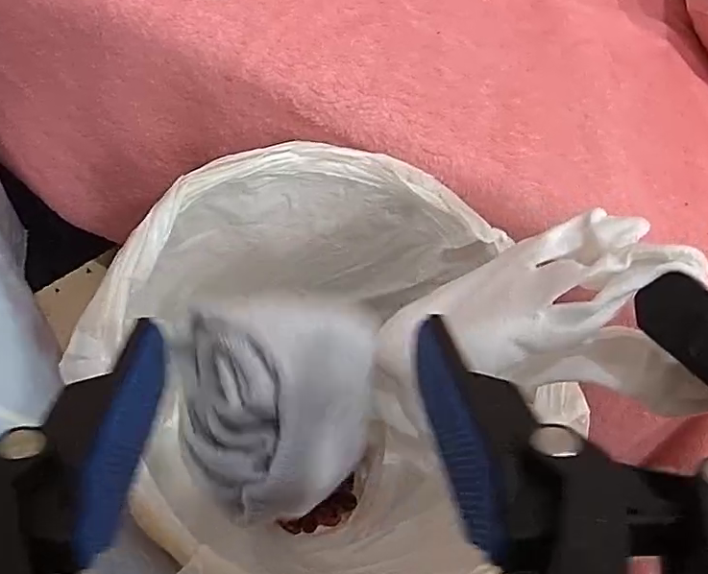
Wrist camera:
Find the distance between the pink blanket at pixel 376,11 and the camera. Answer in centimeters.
About 37.7 cm
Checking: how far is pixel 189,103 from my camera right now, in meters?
About 0.341 m
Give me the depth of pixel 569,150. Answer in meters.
About 0.369 m
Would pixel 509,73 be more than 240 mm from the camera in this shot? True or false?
True
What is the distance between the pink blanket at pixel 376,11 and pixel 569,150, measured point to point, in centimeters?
About 16.4 cm
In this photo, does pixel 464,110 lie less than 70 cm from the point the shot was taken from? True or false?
True
